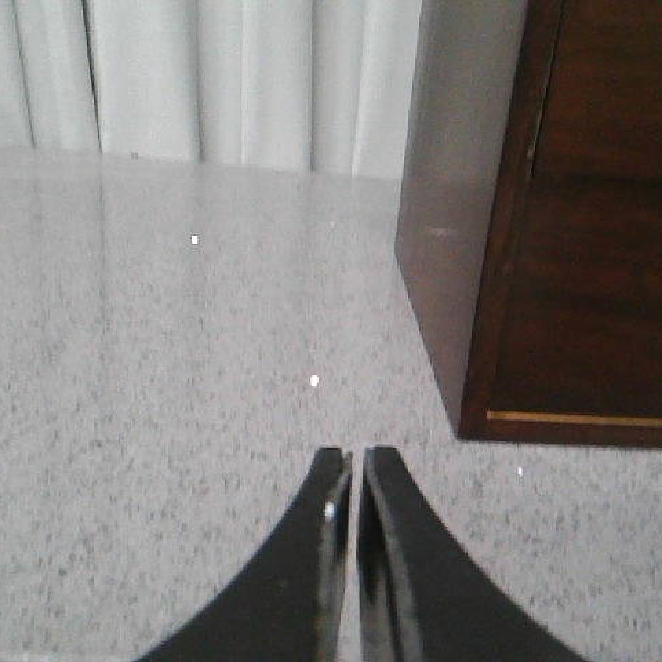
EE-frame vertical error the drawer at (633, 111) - 5.1 centimetres up.
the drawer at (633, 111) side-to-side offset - 9.9 centimetres right.
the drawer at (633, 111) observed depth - 24.3 centimetres.
